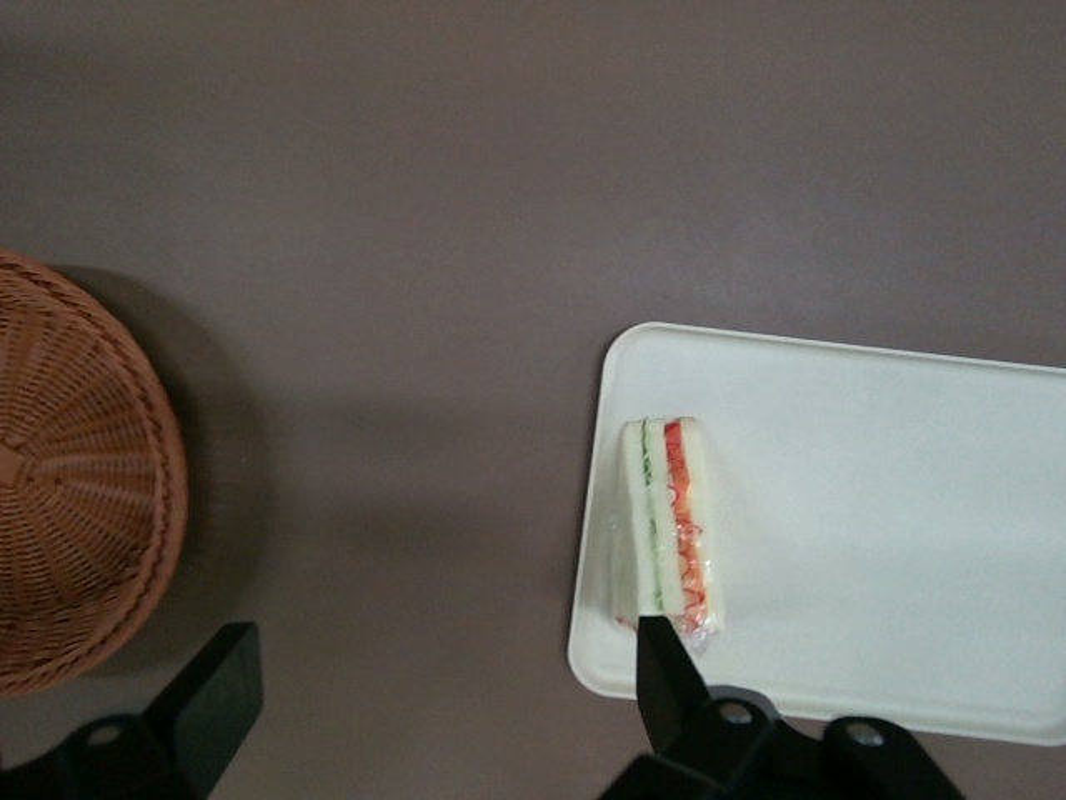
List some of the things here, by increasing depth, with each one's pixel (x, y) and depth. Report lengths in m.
1. wrapped sandwich: [662, 564]; 0.408 m
2. brown wicker basket: [94, 500]; 0.447 m
3. white tray: [890, 527]; 0.451 m

